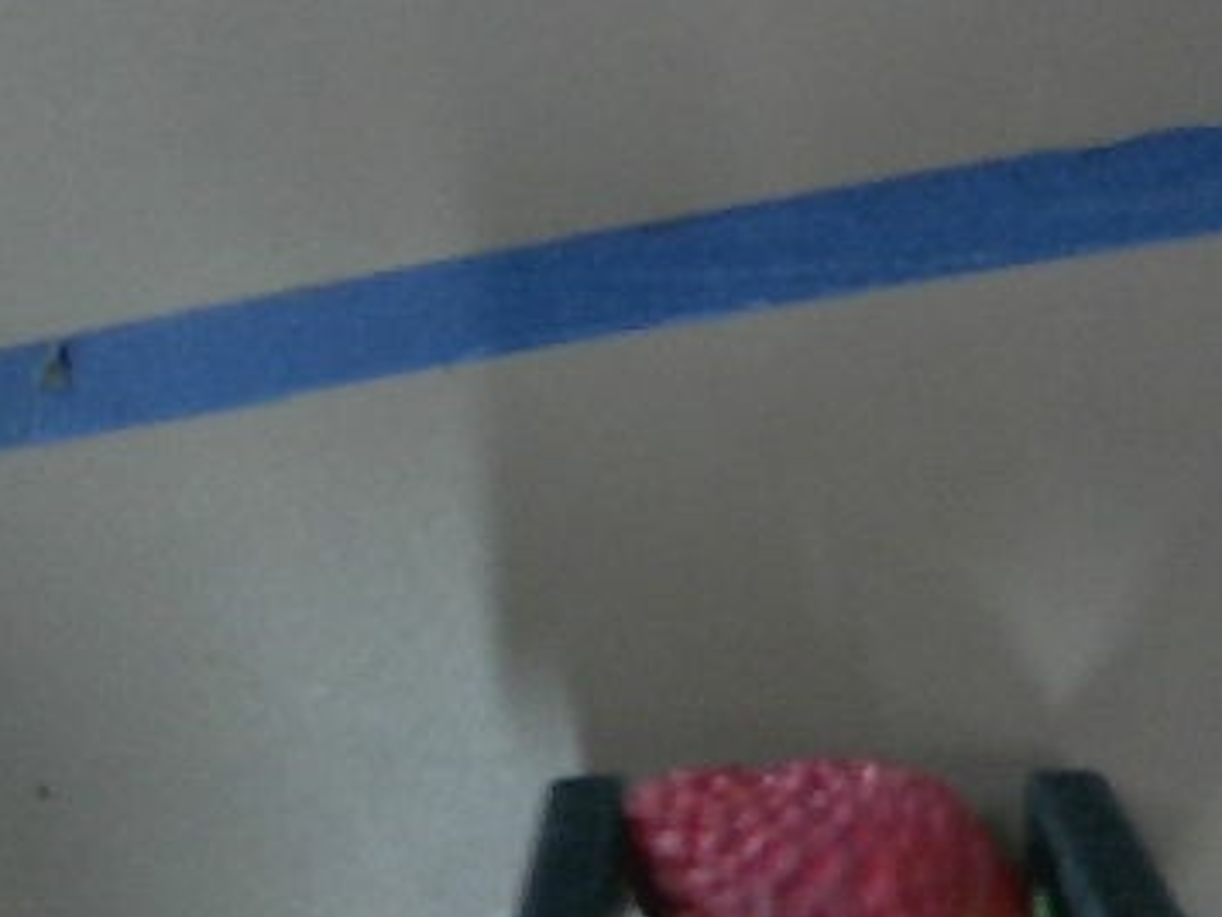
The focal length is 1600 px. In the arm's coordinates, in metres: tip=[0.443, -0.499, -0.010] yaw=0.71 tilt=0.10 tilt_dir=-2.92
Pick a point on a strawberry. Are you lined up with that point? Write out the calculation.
Strawberry: at (835, 908)
Spot straight below the gripper: (829, 871)
Error right in the picture ≈ 0.001 m
Error up in the picture ≈ 0.009 m (measured parallel to the ground, though from here the point appears below the landing spot)
Picture right, in the arm's axes = (cos(yaw), sin(yaw)) = (cos(0.71), sin(0.71)) = (0.758, 0.652)
Picture up, in the arm's axes = (-sin(yaw), cos(yaw)) = (-0.652, 0.758)
Move = error right · picture right + error up · picture up = 0.001 · (0.758, 0.652) + 0.009 · (-0.652, 0.758) = (-0.005, 0.007) m
Target = tip + move = (0.443, -0.499) + (-0.005, 0.007) = (0.438, -0.492) m
Distance to move = √((-0.005)² + 0.007²) = 0.009 m
Lined up (within 0.02 m)? 0.009 < 0.02, so yes
